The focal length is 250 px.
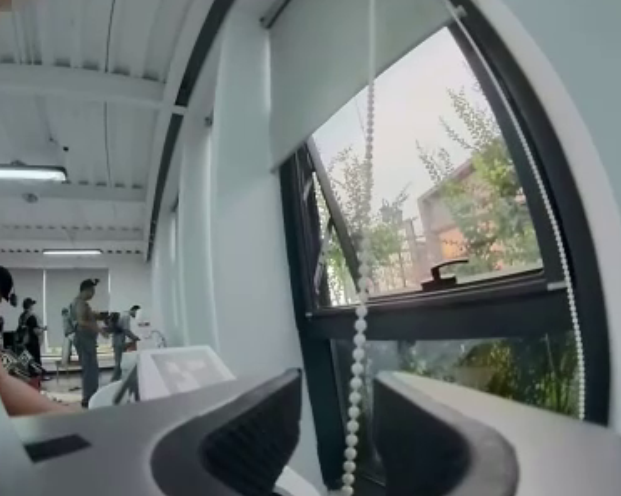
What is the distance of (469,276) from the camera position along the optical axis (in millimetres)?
604

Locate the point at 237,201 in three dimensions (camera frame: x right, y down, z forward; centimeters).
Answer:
(-23.3, -14.8, 79.0)

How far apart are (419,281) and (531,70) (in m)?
0.593

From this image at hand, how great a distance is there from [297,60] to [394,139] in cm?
47.5

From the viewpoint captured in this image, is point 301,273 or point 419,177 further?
point 301,273

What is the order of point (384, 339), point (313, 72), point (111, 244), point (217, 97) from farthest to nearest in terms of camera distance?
point (111, 244), point (217, 97), point (313, 72), point (384, 339)

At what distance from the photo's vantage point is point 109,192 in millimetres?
2849

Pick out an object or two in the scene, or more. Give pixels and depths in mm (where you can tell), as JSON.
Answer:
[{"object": "white roller blind", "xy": [336, 37], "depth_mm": 638}, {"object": "chain", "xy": [361, 313]}]

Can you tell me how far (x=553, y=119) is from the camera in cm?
24.9

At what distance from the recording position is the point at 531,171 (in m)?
0.309

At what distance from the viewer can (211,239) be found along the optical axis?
0.740 metres

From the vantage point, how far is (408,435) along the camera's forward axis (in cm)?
7.7

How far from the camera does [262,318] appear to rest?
746 mm

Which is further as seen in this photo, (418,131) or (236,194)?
(236,194)

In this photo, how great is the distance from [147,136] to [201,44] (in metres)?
1.240

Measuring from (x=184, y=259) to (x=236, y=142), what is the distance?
3.007 ft

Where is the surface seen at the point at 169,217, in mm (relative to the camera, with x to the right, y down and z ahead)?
(-1863, -392, 3130)

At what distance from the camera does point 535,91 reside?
265 millimetres
